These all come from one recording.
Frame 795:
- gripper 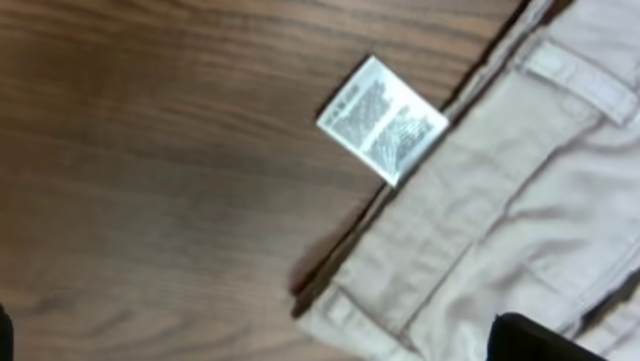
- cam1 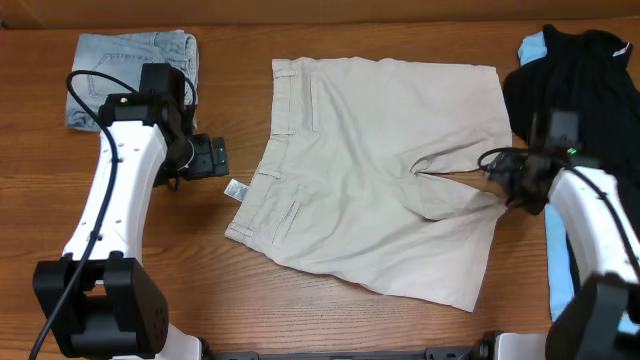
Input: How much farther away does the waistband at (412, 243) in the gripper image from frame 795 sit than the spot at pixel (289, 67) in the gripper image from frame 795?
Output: Around 3.8cm
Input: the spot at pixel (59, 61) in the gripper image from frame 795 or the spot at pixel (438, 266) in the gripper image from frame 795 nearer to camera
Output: The spot at pixel (59, 61) in the gripper image from frame 795
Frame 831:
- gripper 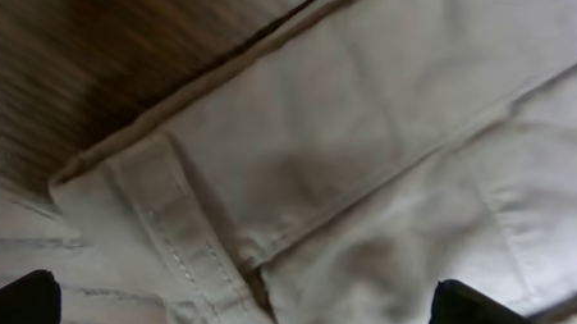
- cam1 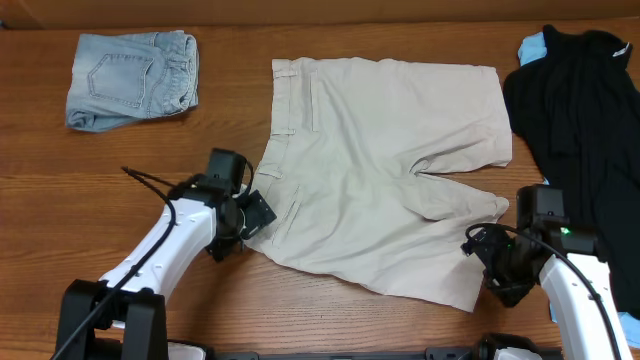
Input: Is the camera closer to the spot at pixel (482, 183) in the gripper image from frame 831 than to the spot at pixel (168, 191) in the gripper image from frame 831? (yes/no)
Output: No
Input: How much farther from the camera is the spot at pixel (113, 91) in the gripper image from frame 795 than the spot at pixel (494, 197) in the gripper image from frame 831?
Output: 6.9cm
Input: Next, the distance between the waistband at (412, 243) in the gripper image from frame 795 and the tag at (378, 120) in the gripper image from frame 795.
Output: Around 6.3cm
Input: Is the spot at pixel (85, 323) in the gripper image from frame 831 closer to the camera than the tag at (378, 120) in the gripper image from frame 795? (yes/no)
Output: Yes
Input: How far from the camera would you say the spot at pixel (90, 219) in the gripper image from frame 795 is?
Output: Around 22.3cm
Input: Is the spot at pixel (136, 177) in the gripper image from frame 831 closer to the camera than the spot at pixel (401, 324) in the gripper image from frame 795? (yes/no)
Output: Yes
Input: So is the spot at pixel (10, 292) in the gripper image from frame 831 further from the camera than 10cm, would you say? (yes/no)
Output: No
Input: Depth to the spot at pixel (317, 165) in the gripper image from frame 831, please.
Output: Around 11.0cm
